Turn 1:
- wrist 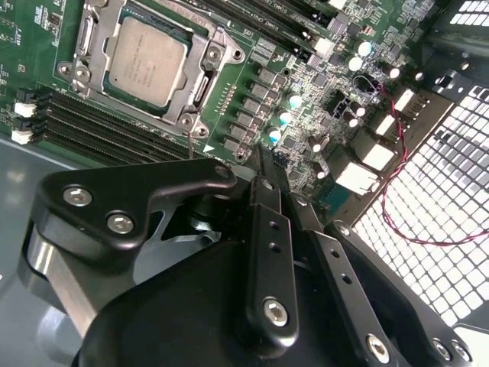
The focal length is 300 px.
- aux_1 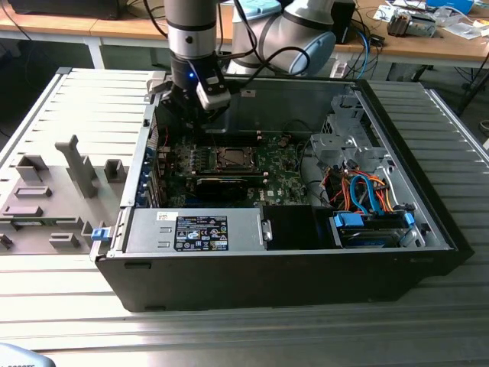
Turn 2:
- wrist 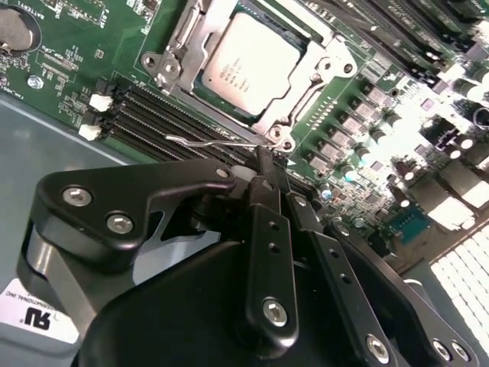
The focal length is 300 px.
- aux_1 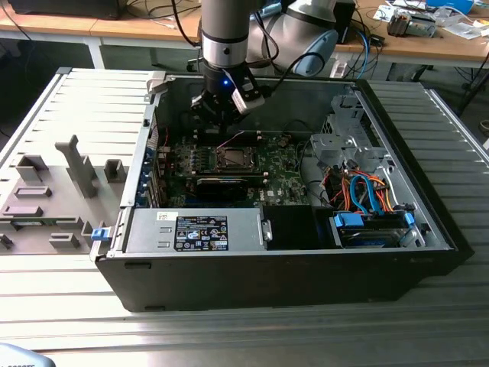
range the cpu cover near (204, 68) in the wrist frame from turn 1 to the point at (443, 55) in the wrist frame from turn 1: 0.14 m
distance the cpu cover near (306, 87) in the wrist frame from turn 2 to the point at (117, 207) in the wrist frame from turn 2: 0.13 m
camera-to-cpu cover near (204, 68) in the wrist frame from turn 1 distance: 0.19 m
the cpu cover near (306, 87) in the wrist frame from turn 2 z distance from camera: 0.17 m
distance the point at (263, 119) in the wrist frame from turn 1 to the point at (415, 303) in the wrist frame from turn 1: 0.14 m
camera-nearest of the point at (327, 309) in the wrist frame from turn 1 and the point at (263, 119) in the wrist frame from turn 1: The point at (327, 309) in the wrist frame from turn 1
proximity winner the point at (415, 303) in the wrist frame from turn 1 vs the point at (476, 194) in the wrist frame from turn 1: The point at (415, 303) in the wrist frame from turn 1
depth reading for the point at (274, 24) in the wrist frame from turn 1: 0.17 m
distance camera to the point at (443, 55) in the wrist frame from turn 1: 0.18 m
